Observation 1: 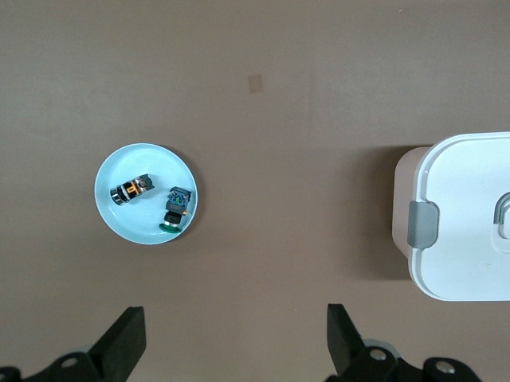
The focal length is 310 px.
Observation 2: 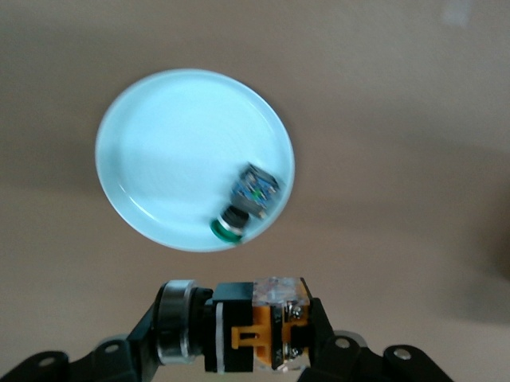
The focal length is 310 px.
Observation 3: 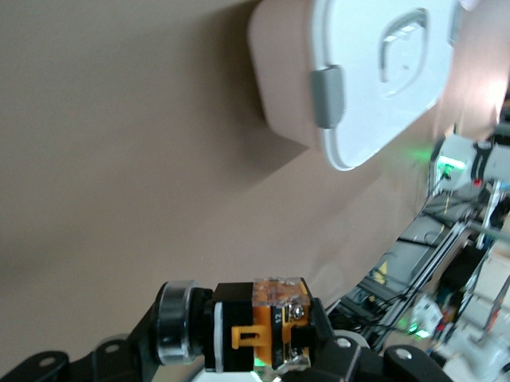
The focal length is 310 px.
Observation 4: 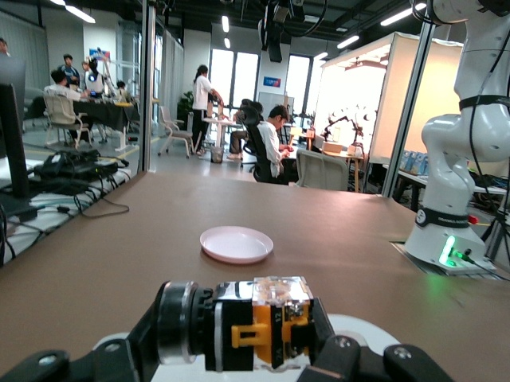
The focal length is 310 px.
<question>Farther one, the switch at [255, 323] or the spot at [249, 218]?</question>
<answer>the spot at [249, 218]</answer>
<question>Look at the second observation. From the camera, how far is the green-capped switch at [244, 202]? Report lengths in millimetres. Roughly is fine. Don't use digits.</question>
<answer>three hundred four millimetres</answer>
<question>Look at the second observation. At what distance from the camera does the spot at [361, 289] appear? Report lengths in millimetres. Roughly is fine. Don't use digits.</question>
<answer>four hundred ten millimetres</answer>
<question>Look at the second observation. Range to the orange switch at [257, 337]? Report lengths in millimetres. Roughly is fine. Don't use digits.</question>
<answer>one hundred twenty-three millimetres</answer>
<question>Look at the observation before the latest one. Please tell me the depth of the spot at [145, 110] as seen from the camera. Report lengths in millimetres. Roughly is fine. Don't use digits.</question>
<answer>three hundred fifty-eight millimetres</answer>
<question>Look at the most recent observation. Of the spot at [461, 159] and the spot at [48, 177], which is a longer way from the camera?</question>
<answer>the spot at [48, 177]</answer>
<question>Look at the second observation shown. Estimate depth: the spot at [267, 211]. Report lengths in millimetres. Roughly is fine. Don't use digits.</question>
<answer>three hundred twenty-four millimetres</answer>
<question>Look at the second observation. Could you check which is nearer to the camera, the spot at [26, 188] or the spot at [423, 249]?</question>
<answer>the spot at [26, 188]</answer>
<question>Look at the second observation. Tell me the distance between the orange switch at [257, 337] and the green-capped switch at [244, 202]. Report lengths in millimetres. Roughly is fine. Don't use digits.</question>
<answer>one hundred eighty-eight millimetres</answer>
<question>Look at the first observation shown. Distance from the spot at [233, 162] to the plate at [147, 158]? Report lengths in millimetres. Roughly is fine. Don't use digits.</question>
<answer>one hundred fifty-five millimetres</answer>
